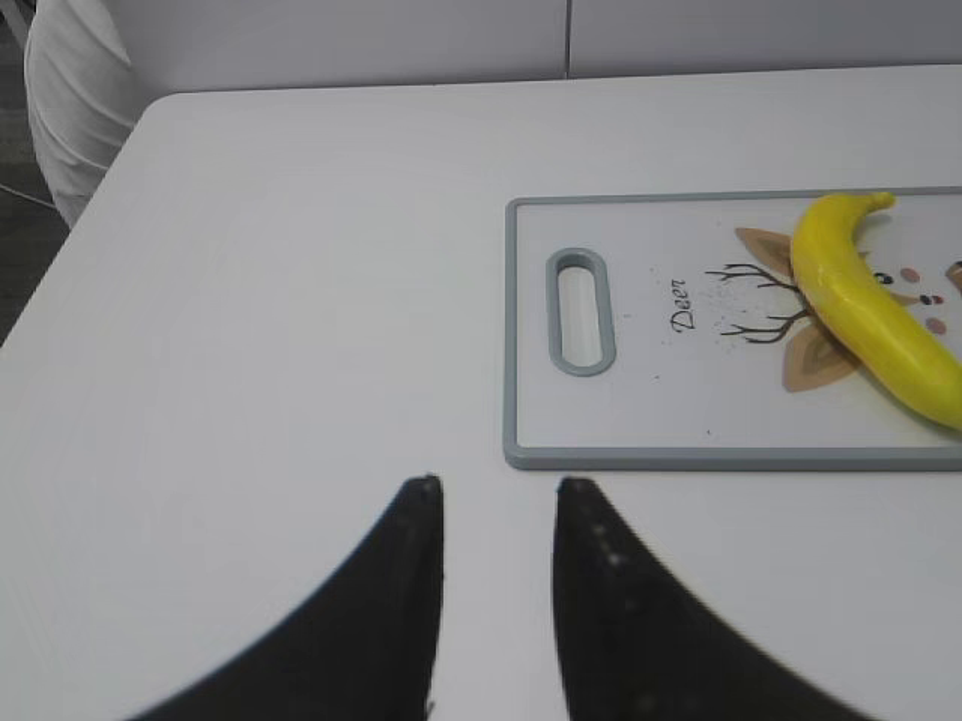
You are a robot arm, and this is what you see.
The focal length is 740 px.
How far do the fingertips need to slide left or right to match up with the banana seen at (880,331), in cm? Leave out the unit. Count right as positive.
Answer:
+21.1
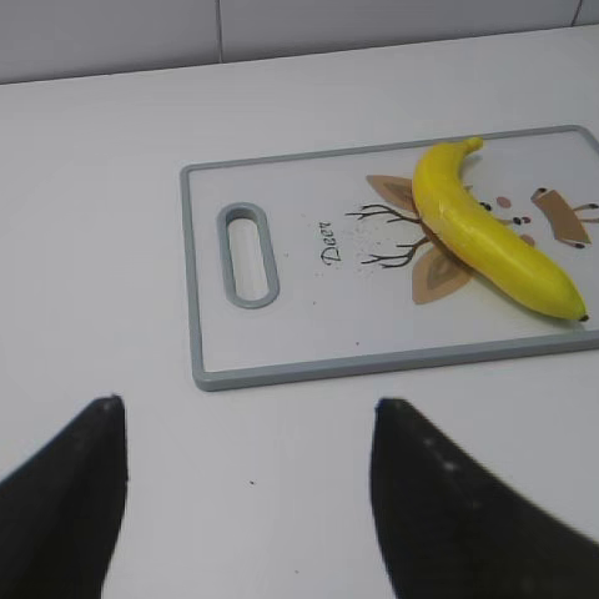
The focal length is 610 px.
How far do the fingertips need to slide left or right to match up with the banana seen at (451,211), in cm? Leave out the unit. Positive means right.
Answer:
+15.0
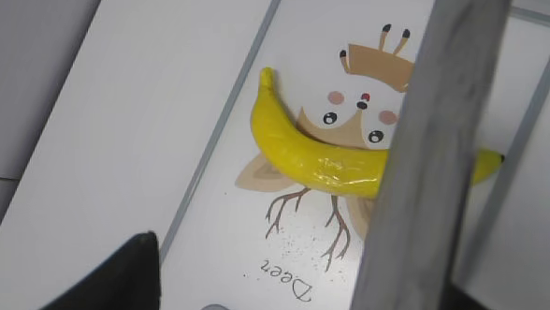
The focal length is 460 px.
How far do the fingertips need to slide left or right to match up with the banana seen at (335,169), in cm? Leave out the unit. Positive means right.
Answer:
+5.5
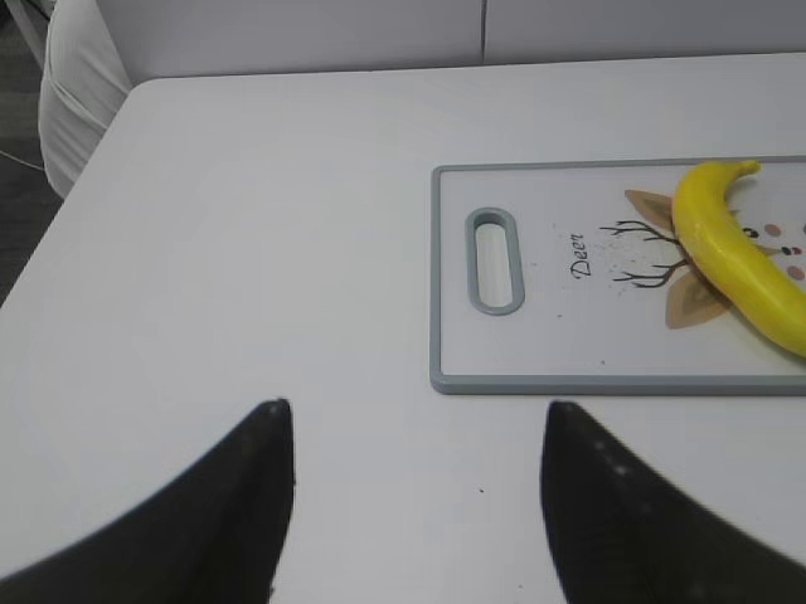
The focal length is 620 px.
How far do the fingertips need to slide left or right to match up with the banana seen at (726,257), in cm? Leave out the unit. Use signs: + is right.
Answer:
+20.9
